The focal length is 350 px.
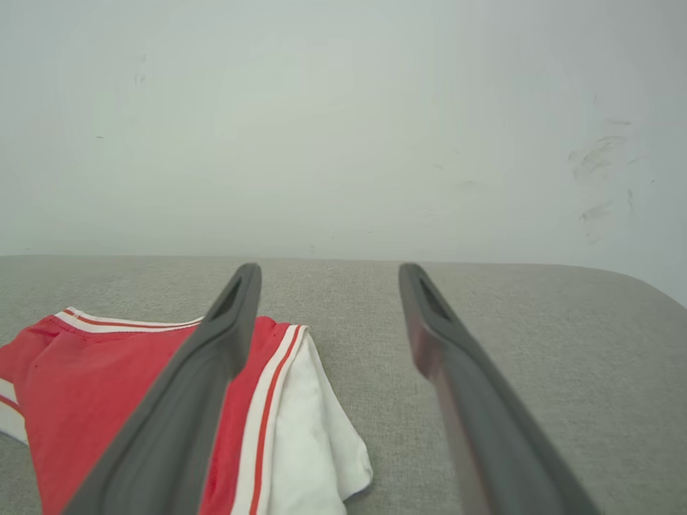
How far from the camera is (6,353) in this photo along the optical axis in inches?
10.35

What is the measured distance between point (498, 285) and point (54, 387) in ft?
1.372

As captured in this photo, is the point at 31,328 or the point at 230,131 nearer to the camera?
the point at 31,328

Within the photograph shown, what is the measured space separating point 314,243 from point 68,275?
14.98 inches

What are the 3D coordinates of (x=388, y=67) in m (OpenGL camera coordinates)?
(0.067, 0.284, -0.518)

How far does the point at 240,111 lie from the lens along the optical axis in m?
0.560

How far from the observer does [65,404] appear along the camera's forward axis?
195 mm

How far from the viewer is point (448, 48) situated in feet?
1.643

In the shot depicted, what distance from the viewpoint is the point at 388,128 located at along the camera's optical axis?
21.86 inches

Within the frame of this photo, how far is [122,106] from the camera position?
56.9cm

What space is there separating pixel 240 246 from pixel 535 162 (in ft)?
1.737

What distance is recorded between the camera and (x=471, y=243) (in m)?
0.627

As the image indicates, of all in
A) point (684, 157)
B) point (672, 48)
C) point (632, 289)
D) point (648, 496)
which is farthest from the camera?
point (684, 157)

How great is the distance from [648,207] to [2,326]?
2.952ft

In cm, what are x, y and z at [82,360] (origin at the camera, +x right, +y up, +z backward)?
(-18.6, -7.4, -23.8)

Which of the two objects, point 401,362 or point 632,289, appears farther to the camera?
point 632,289

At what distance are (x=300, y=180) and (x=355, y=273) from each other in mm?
240

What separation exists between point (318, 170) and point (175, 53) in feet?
0.950

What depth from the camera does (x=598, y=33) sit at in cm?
47.8

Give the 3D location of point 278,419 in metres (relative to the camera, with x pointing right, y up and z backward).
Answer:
(-0.038, -0.096, -0.205)

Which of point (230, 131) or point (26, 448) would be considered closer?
point (26, 448)

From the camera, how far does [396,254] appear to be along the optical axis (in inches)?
25.48

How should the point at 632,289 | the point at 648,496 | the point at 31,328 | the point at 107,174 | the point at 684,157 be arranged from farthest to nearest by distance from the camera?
the point at 107,174 > the point at 684,157 > the point at 632,289 > the point at 31,328 > the point at 648,496
